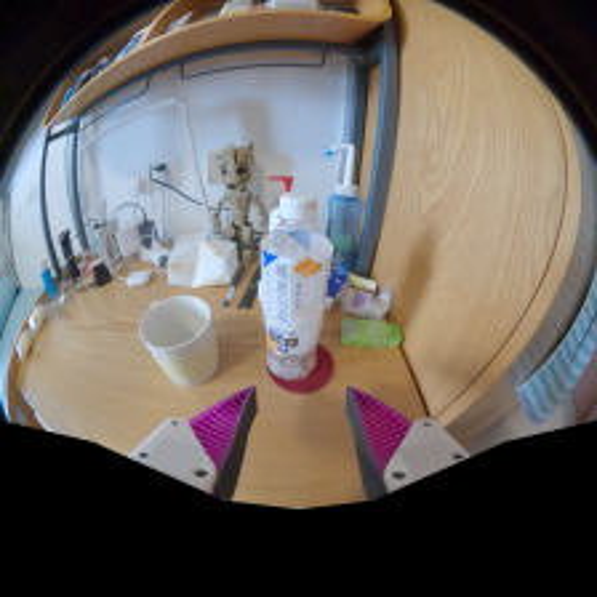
Q1. Find a red coaster. Give the pixel, then the depth in inches.
A1. column 313, row 385, 10.6 in

Q2. Kindly provide the distance between pixel column 478, row 209 and pixel column 342, row 331. Report lengths in inches.
A2. 9.4 in

Q3. At what distance from the camera does pixel column 185, row 339 appear in inches?
A3. 11.4 in

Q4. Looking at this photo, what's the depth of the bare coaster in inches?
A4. I'd need a view that shows the bare coaster, and this one doesn't.

